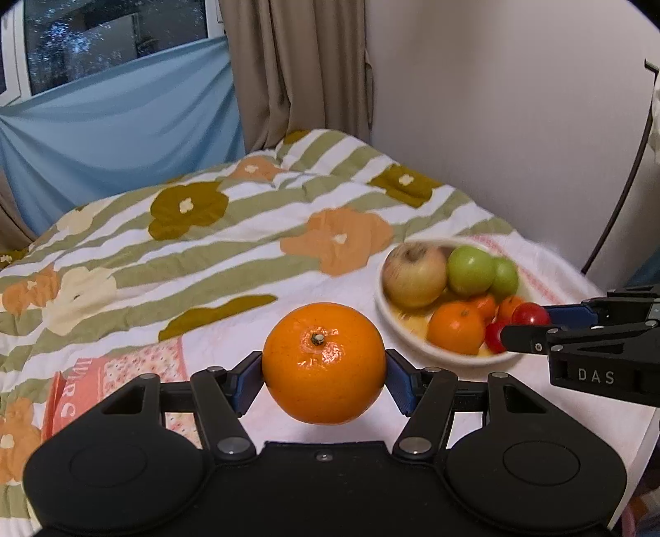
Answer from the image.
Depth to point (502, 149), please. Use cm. around 83.7 cm
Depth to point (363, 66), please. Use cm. around 113.6 cm
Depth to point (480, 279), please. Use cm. around 28.8 cm
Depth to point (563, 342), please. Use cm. around 11.9 cm
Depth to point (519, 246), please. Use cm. around 41.5 cm
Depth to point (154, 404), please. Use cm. around 7.6 cm
